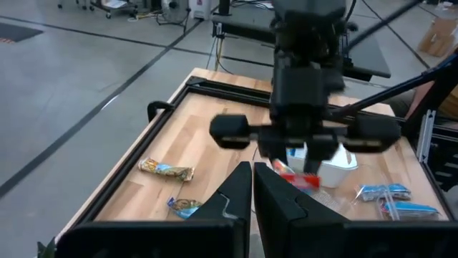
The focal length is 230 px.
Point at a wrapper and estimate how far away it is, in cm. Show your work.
Position in the image: (150, 165)
Edge pixels: (139, 163), (193, 175)
Size in pixels = √((193 - 139)² + (175 - 163)²) = 55 px
True size ≈ 13.2 cm
Distance from the camera = focal length · true size / size in pixels = 230 · 13.2 / 55 = 55.2 cm
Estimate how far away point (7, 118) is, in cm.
186.9
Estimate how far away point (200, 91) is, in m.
0.803
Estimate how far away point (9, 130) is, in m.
1.777
